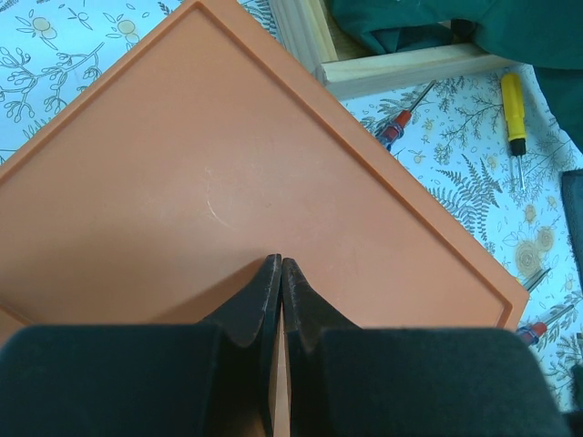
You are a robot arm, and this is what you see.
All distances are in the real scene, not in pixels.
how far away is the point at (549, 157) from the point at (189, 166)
48.4 centimetres
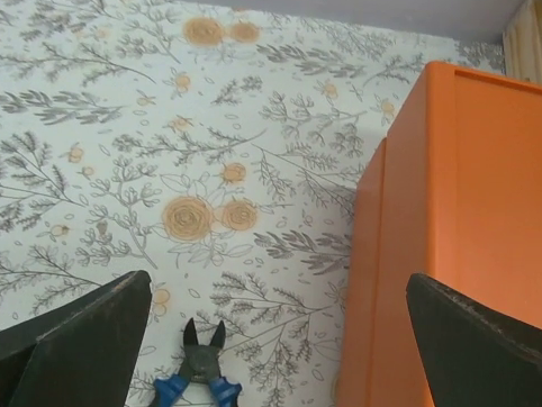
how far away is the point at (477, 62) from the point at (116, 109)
37.1 centimetres
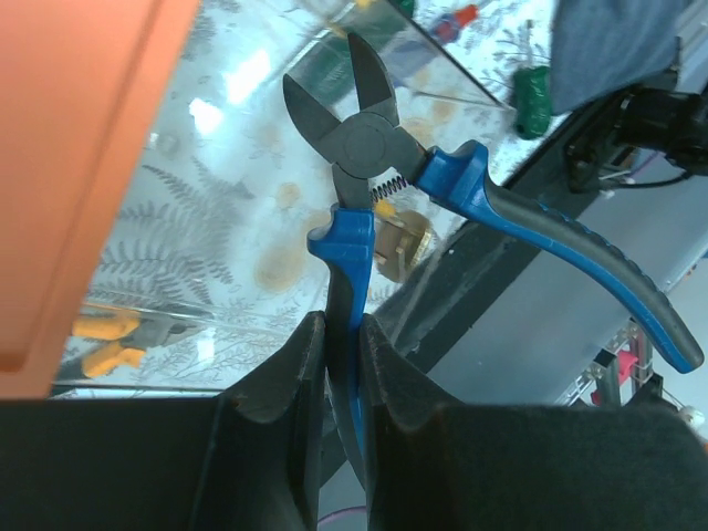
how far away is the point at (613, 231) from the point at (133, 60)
66.9 centimetres
